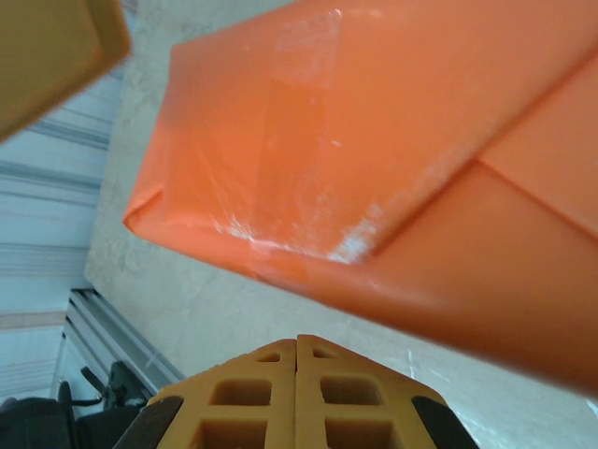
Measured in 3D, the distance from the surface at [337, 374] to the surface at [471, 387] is 15 cm.
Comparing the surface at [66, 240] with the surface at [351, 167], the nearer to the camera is the surface at [351, 167].
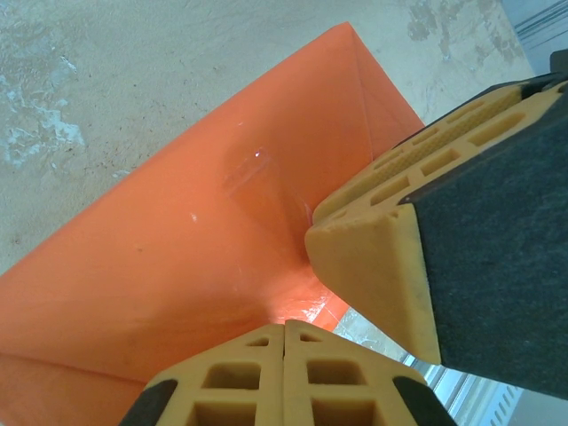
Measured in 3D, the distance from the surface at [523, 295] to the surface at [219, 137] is 8 cm.
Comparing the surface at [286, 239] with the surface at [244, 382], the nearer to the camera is the surface at [244, 382].
